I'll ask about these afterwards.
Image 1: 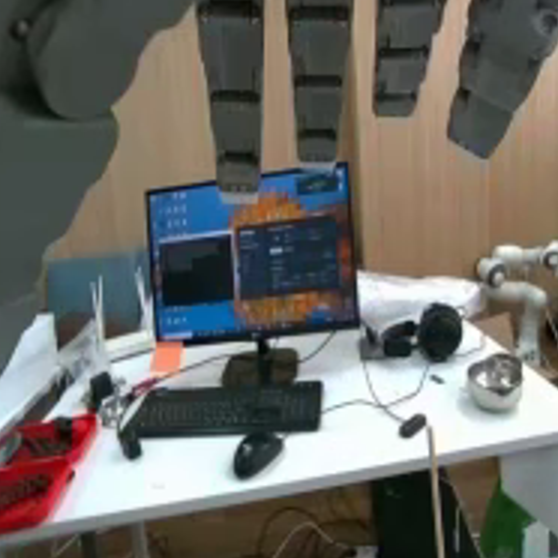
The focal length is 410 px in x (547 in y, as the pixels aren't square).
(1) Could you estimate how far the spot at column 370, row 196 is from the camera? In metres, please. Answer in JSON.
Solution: {"result_m": 2.590}
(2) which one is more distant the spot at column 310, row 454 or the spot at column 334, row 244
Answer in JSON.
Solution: {"result": "spot at column 334, row 244"}
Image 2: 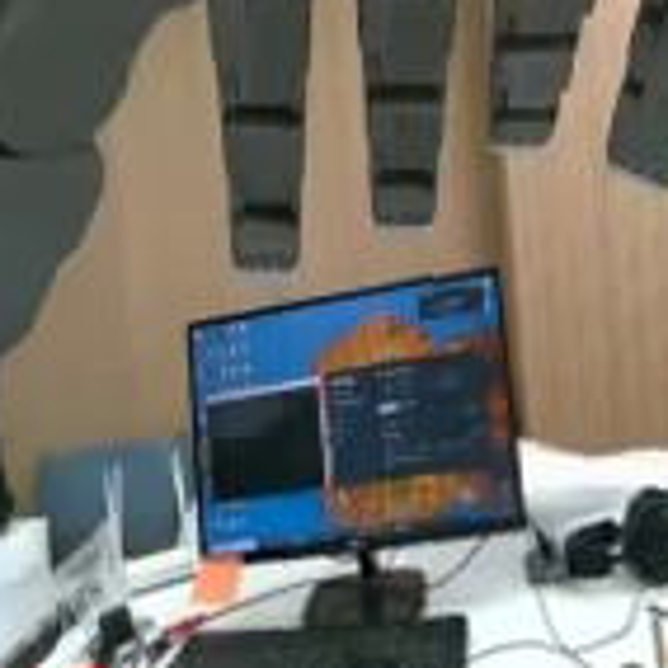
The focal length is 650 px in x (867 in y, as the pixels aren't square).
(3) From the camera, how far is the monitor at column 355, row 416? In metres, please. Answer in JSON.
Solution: {"result_m": 1.075}
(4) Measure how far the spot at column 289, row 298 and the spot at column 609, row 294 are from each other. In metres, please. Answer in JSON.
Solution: {"result_m": 1.324}
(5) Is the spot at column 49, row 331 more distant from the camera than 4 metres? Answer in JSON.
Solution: {"result": false}
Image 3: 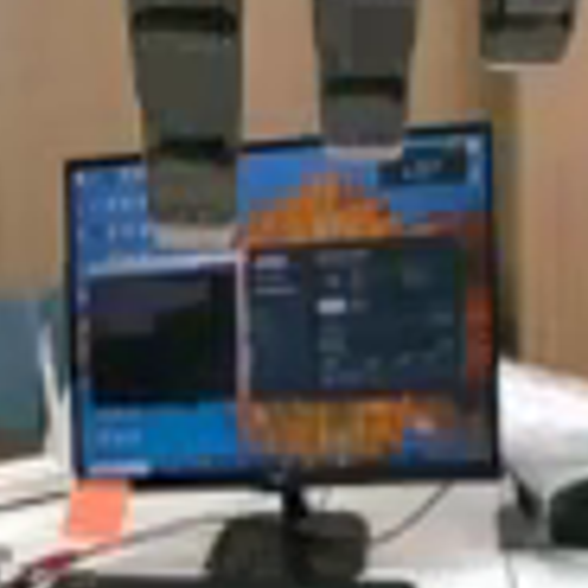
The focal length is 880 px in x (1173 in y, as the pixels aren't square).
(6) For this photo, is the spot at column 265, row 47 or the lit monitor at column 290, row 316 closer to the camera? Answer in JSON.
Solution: {"result": "lit monitor at column 290, row 316"}
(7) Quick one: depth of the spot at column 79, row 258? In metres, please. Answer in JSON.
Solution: {"result_m": 1.152}
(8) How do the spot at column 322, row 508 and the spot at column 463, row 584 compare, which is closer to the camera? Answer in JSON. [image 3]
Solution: {"result": "spot at column 463, row 584"}
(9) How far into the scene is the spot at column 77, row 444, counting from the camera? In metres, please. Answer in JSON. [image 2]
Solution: {"result_m": 2.803}
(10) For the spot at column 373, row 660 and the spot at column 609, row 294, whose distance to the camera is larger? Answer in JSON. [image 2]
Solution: {"result": "spot at column 609, row 294"}
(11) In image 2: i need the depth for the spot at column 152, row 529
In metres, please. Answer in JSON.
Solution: {"result_m": 2.526}
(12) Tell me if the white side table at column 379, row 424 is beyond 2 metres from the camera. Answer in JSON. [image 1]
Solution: {"result": false}
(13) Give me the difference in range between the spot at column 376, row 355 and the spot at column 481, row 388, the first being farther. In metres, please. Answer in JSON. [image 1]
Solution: {"result_m": 0.286}
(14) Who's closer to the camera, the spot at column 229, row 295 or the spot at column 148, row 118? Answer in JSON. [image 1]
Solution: {"result": "spot at column 229, row 295"}
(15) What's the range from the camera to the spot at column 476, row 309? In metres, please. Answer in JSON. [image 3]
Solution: {"result_m": 1.061}
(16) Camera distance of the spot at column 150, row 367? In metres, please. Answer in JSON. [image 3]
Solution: {"result_m": 1.131}
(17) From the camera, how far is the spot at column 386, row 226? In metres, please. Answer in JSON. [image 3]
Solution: {"result_m": 1.080}
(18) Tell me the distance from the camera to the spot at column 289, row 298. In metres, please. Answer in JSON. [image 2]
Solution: {"result_m": 2.775}
